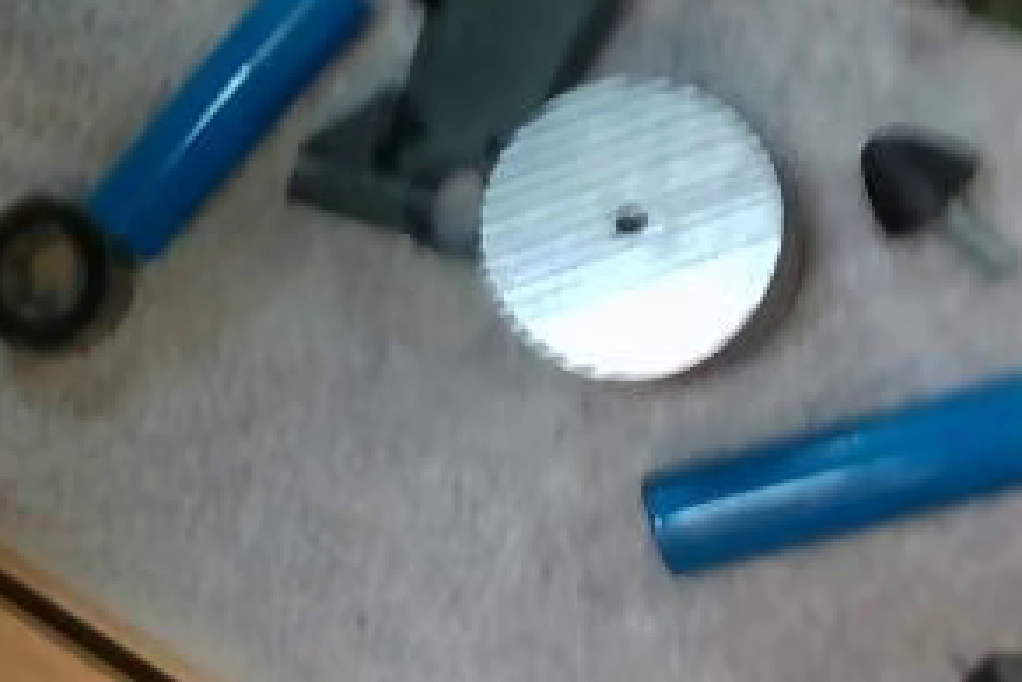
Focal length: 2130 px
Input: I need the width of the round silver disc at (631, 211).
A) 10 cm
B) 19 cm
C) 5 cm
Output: C
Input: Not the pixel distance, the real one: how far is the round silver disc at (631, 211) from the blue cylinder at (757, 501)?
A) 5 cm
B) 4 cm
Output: A
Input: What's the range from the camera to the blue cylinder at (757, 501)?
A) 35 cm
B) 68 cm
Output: A
